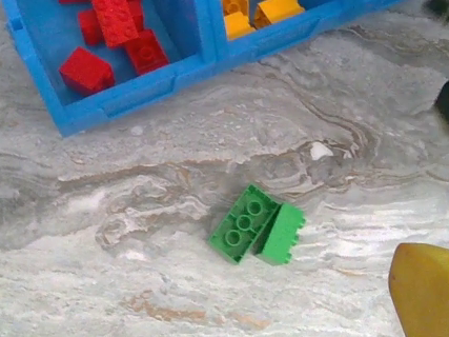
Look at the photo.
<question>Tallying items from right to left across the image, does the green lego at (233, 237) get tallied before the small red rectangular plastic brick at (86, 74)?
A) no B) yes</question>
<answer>B</answer>
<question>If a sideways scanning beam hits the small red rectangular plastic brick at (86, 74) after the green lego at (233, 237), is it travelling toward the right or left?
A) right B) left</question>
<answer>B</answer>
